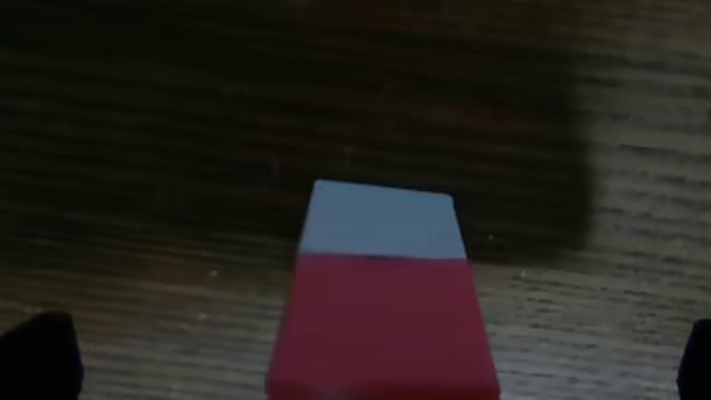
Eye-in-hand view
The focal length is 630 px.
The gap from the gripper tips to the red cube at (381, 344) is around 0.03 m.
